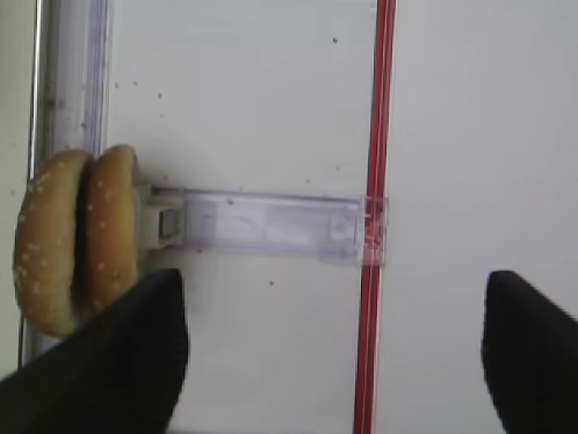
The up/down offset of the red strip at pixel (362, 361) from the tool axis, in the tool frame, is 0.153 meters down.
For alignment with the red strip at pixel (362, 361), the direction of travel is right.
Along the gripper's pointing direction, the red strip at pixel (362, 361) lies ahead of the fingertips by 0.160 meters.
